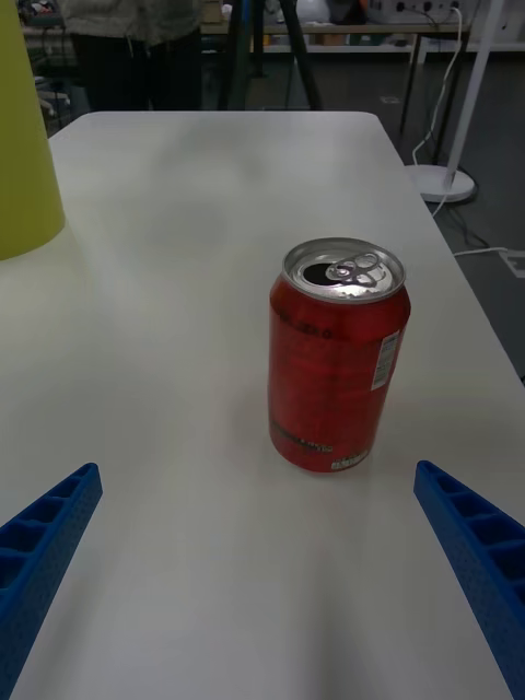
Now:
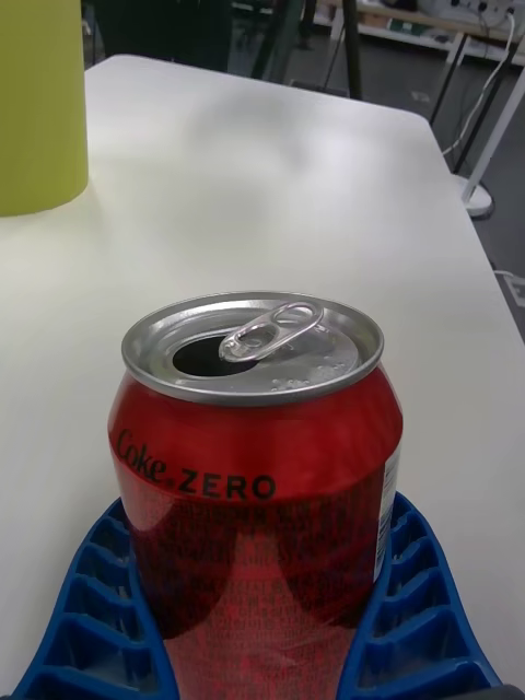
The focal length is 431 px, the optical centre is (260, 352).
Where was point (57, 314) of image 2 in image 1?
[45, 334]
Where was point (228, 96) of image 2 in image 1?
[188, 129]
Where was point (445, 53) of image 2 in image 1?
[407, 55]
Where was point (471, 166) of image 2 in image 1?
[447, 155]
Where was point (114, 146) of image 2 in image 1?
[86, 189]
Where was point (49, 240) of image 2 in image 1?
[34, 276]
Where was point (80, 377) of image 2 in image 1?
[68, 381]
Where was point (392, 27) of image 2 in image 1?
[350, 42]
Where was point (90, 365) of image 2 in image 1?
[76, 370]
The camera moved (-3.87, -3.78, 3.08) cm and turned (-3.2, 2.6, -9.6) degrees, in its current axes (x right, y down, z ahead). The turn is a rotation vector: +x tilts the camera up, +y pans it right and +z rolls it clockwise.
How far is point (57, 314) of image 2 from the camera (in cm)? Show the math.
In image 1: (45, 334)
Lens distortion: small
Without the rotation = (45, 334) rotated by (3.2, -2.6, 9.6) degrees = (27, 271)
Disparity in y = 271 − 314 = -43 px
Pixels from centre = 271 − 352 = -81 px
Depth = (focal length × move down − pixels from centre × move ahead) / disparity = (431 × (-3.78) − (-81) × 3.08) / (-43) = (-1629.18 − (-249.48)) / (-43) = -1379.7 / (-43) = 32.1 cm
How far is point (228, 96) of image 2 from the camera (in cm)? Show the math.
In image 1: (188, 129)
Lens distortion: small
Without the rotation = (188, 129) rotated by (3.2, -2.6, 9.6) degrees = (207, 85)
Disparity in x = 207 − 228 = -21 px
Pixels from centre = 207 − 260 = -53 px
Depth = (focal length × move right − pixels from centre × move ahead) / disparity = (431 × (-3.87) − (-53) × 3.08) / (-21) = (-1667.97 − (-163.24)) / (-21) = -1504.73 / (-21) = 71.7 cm
